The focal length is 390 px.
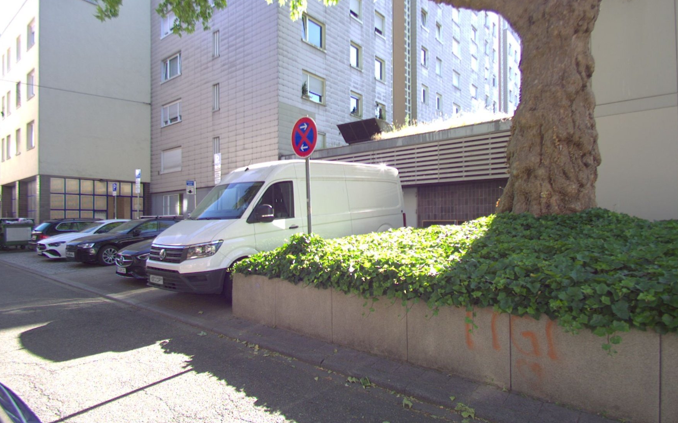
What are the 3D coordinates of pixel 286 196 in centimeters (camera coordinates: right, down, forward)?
(-96, -27, 711)

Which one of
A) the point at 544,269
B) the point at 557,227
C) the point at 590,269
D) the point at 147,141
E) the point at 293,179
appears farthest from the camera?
the point at 147,141

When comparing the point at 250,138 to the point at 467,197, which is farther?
the point at 250,138

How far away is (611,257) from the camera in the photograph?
12.7ft

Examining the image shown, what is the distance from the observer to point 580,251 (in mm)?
4091

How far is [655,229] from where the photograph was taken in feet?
16.3

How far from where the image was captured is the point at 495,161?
38.3 feet

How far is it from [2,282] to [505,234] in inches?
442

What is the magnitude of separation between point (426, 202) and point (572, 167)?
298 inches

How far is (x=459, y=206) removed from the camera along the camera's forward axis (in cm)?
1321

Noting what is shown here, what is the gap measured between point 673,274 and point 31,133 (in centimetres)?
2771

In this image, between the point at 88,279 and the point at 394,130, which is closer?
the point at 88,279

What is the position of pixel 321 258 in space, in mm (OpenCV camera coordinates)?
(-233, 584, 4942)

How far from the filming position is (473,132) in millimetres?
11987

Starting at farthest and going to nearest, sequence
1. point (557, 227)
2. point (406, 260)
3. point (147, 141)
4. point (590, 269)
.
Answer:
point (147, 141)
point (557, 227)
point (406, 260)
point (590, 269)

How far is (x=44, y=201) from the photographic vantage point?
20053 mm

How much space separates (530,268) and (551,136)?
12.5ft

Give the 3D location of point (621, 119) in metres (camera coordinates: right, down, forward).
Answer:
(6.90, -2.19, 9.78)

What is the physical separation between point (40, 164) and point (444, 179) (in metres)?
20.6

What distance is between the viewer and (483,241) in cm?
498

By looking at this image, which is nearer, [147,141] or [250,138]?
[250,138]

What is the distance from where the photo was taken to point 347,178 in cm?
885

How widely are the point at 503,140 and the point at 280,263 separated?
8844 millimetres
